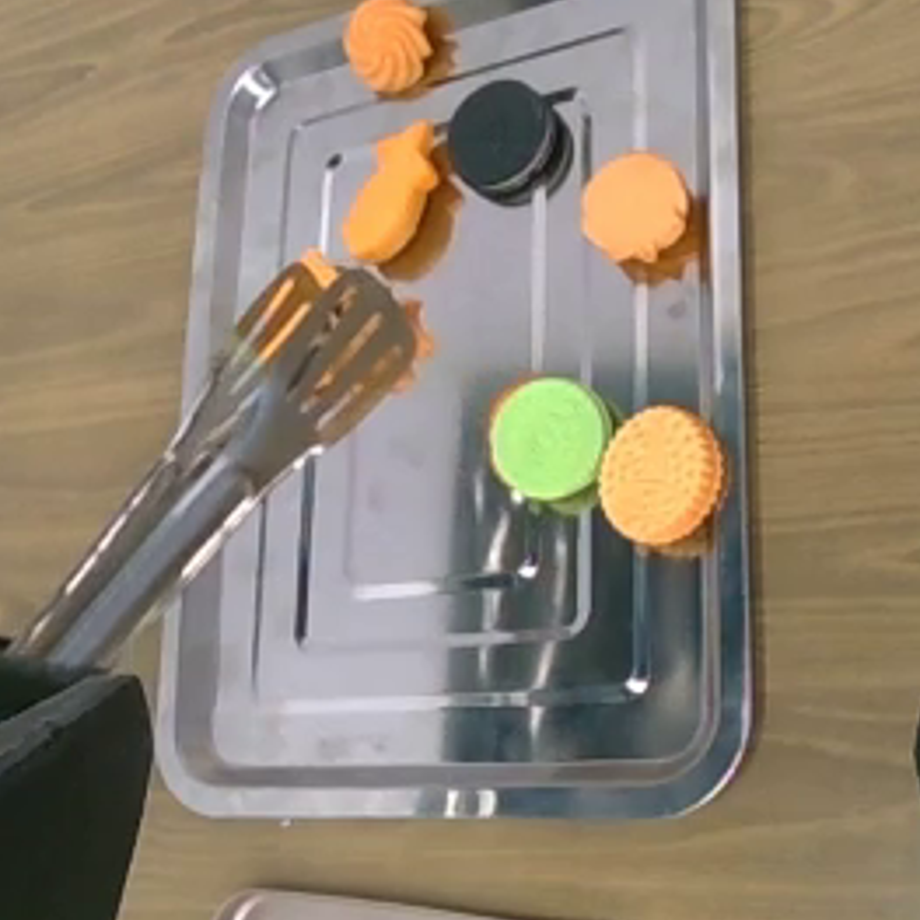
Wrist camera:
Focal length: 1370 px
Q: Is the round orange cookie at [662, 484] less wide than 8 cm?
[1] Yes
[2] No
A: [1] Yes
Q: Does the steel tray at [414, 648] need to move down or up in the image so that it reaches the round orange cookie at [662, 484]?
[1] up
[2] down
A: [1] up
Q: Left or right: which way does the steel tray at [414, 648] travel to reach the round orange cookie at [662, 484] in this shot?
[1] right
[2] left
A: [1] right
